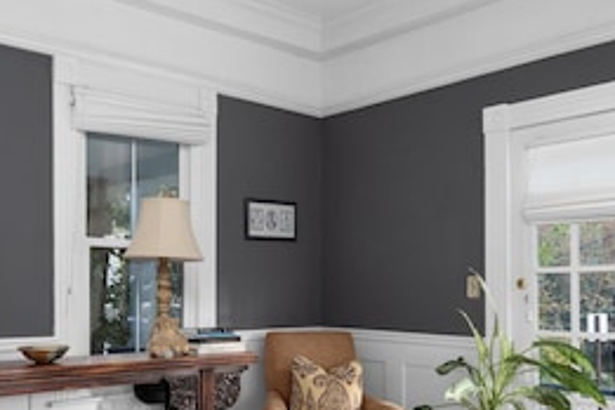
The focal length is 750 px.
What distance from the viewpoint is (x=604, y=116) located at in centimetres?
386

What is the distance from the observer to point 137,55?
160 inches

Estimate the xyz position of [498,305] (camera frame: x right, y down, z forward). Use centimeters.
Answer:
(99, 55, 412)

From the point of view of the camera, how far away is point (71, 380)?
3153mm

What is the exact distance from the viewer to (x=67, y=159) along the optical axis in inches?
147

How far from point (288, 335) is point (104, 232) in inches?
48.4

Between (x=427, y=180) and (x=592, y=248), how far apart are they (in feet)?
3.35

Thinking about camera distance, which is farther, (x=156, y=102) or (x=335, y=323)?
(x=335, y=323)

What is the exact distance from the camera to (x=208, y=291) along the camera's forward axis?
14.2ft

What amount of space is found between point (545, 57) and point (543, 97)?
20 cm

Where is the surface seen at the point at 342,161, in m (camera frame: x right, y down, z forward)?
(0.21, -0.27, 5.02)

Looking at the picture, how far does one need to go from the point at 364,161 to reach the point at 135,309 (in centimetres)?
176

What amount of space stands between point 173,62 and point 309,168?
4.10ft

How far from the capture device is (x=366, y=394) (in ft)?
14.5

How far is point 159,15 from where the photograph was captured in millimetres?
4196

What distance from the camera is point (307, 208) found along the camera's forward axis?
5006mm

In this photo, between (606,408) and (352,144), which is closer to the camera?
(606,408)

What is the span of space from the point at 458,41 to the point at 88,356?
8.71 ft

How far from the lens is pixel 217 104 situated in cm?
450

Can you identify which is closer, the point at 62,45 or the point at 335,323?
the point at 62,45

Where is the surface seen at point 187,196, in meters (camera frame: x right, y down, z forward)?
(-0.71, -0.04, 4.33)
